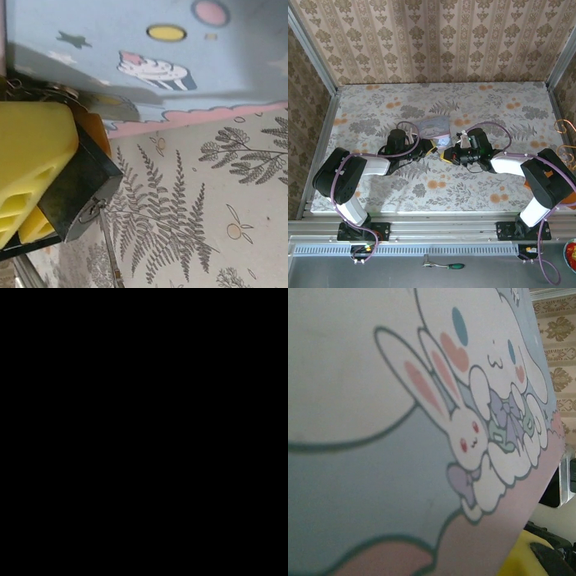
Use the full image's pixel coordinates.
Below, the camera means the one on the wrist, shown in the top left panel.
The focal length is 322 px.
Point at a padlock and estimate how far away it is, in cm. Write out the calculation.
Location: (78, 191)
Endpoints: (58, 236), (101, 148)
Size in the image = √((101 − 58)² + (236 − 148)²) = 98 px
Physical size ≈ 3.3 cm
Distance from the camera = focal length × physical size ÷ size in the image = 322 × 3.3 ÷ 98 = 10.8 cm
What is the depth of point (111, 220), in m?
0.275
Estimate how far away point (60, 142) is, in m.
0.092
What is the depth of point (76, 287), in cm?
36.8
